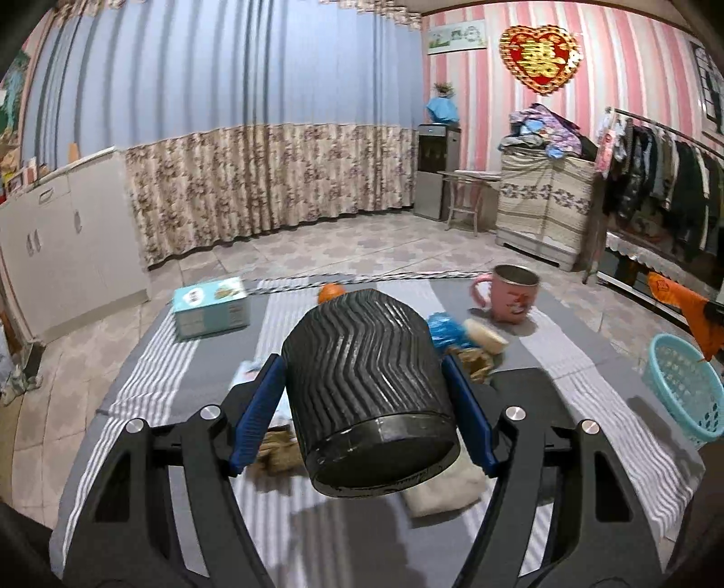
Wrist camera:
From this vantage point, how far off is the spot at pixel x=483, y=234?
8.0 feet
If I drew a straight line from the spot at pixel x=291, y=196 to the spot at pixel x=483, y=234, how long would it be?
5.9 feet
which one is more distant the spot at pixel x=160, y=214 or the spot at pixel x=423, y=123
The spot at pixel x=423, y=123
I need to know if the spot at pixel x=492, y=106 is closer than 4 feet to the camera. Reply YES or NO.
NO
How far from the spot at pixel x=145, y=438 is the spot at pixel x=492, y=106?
10.1 feet
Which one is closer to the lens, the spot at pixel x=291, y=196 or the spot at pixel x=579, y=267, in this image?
The spot at pixel x=579, y=267
